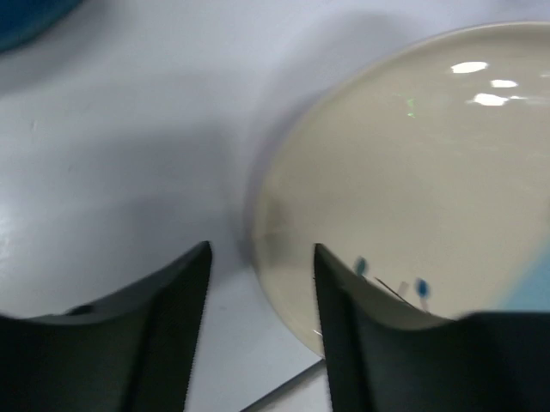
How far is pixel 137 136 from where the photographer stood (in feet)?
0.449

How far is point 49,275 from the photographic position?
129mm

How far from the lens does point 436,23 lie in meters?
0.232

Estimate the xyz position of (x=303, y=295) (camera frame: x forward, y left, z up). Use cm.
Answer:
(20.1, -1.8, -5.2)

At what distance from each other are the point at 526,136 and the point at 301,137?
141 millimetres

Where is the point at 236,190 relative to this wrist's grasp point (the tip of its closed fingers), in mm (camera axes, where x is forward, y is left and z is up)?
(19, 13, 27)

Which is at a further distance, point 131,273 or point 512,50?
point 512,50

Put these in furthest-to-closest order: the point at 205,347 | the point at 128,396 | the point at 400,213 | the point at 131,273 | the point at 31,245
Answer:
the point at 400,213
the point at 205,347
the point at 131,273
the point at 31,245
the point at 128,396

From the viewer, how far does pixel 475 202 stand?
20.8 cm

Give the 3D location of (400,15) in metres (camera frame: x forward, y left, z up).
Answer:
(0.210, -0.080, 0.121)

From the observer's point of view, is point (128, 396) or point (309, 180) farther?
point (309, 180)

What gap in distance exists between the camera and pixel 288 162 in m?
0.180

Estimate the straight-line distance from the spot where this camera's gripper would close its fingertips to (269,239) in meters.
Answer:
0.033

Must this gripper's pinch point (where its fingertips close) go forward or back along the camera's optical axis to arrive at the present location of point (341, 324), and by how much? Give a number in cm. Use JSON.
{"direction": "back", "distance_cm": 6.7}

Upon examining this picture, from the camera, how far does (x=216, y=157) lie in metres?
0.159

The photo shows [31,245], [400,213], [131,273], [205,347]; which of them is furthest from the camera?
[400,213]

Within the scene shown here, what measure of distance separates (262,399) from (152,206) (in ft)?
0.469

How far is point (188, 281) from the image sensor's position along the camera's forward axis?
0.110 metres

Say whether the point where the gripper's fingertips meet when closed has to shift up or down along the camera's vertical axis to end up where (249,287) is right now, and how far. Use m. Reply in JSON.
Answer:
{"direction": "down", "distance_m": 0.026}

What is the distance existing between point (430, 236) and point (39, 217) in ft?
0.659

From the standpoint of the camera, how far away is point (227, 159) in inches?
6.37

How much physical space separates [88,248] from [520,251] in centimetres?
26.0

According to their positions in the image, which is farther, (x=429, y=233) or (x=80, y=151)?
(x=429, y=233)

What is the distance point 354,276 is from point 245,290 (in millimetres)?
93

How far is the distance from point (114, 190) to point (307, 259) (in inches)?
4.33

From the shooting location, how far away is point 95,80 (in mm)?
125

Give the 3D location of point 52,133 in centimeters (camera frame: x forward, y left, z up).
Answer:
(12.0, 8.0, 2.7)
